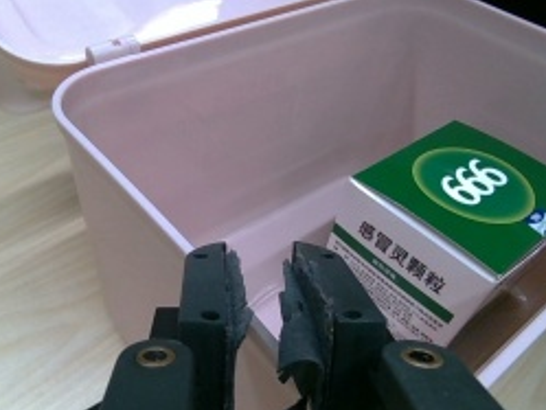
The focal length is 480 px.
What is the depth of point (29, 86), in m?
0.194
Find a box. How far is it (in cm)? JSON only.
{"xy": [459, 205], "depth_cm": 20.7}
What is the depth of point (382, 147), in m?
0.311
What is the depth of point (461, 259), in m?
0.190
